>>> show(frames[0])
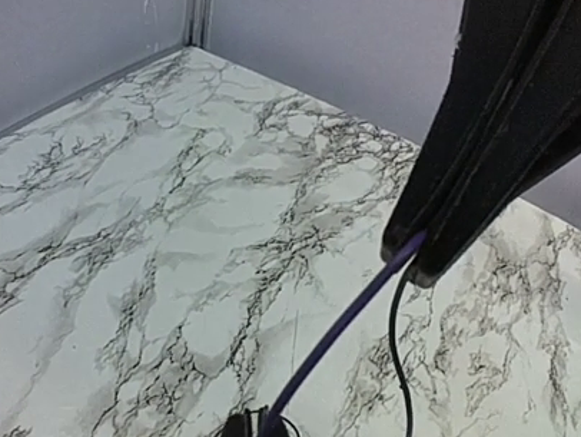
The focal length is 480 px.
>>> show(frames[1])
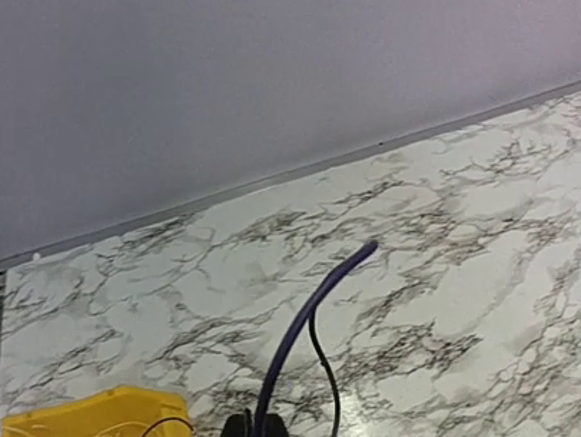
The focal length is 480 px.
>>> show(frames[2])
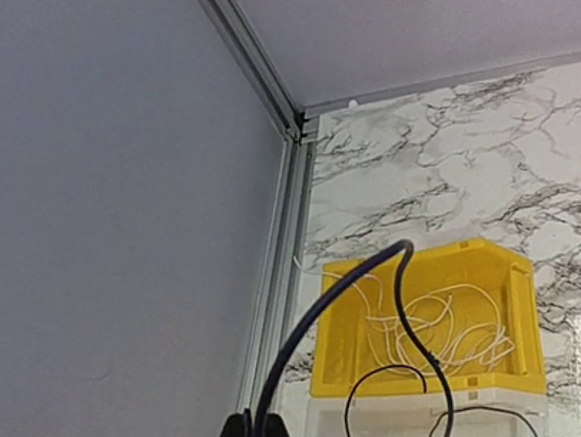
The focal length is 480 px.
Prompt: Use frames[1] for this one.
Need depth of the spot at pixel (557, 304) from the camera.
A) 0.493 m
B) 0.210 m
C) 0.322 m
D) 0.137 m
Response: A) 0.493 m

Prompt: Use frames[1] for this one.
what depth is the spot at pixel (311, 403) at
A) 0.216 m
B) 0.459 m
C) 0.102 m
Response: B) 0.459 m

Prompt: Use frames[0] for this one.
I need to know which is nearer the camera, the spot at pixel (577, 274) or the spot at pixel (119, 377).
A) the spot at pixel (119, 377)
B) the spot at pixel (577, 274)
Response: A) the spot at pixel (119, 377)

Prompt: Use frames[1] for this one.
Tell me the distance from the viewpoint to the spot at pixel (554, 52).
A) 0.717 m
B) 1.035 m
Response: A) 0.717 m

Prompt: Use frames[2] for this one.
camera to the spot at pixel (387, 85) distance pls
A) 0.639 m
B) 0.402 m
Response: A) 0.639 m

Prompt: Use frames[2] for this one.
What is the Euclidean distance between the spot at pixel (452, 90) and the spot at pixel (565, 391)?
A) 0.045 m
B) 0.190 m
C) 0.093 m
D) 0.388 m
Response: D) 0.388 m

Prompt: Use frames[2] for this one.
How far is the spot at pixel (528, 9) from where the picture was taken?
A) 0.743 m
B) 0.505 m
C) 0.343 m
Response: B) 0.505 m

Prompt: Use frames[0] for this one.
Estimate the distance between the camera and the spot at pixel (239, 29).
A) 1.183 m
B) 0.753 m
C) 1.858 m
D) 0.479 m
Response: B) 0.753 m

